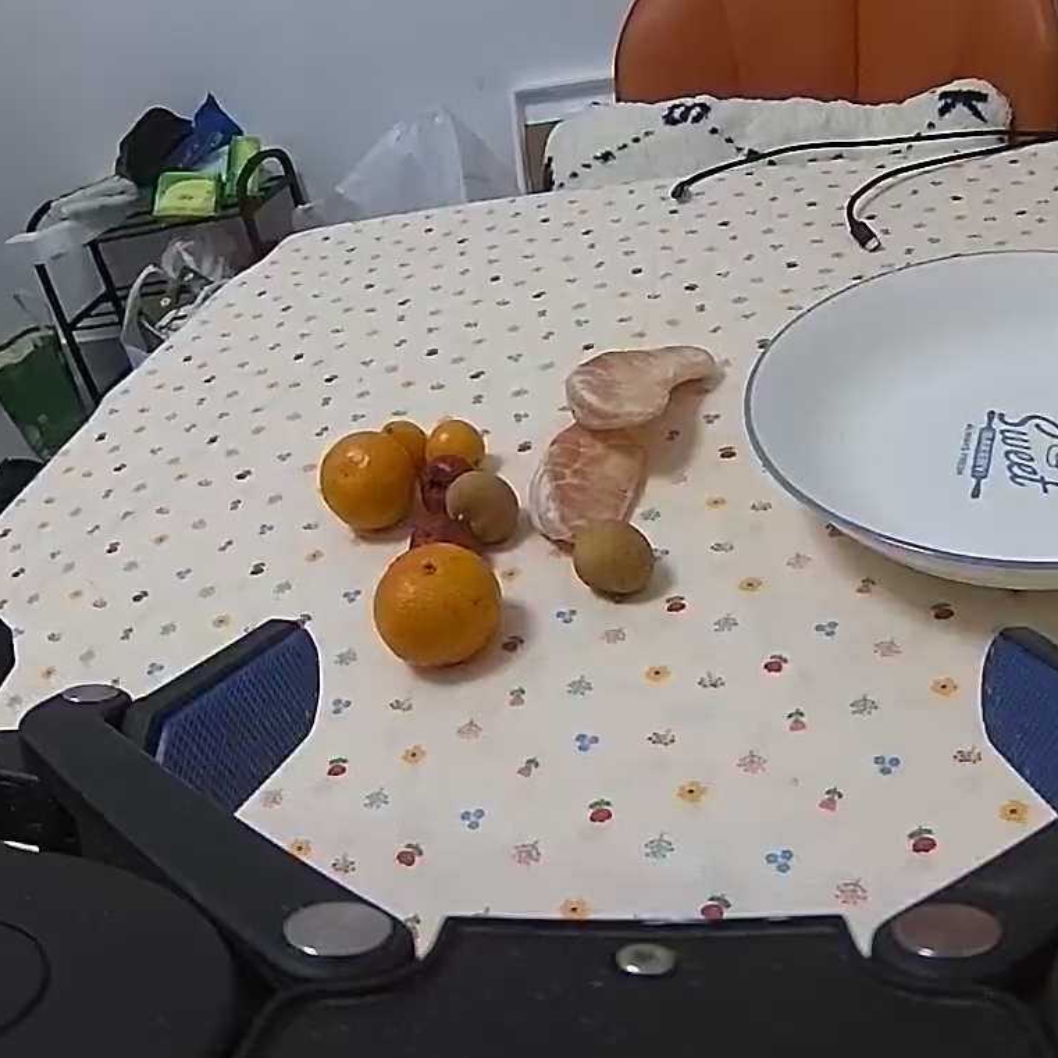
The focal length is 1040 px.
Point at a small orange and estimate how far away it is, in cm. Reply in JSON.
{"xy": [434, 604], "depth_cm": 32.4}
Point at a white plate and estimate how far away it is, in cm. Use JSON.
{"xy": [1021, 414], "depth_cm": 39.1}
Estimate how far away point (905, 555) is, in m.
0.298
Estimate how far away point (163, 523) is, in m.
0.442
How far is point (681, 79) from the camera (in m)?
1.055
